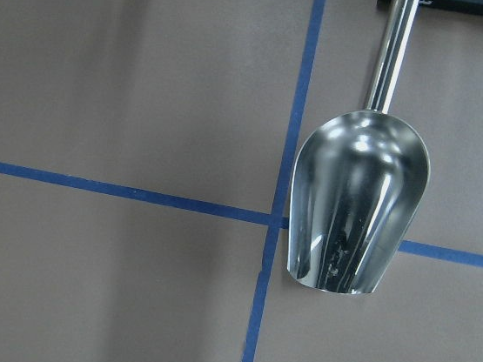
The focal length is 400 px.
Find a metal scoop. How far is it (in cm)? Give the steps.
Pixel: (357, 202)
Opposite edges: (325, 123), (428, 166)
Span in the image = √((428 − 325)² + (166 − 123)²) = 112 px
True span ≈ 8.0 cm
Distance = focal length × true span / span in the image = 400 × 8.0 / 112 = 28.6 cm
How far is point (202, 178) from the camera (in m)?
0.354
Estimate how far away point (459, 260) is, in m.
0.330
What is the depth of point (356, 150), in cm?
30.6
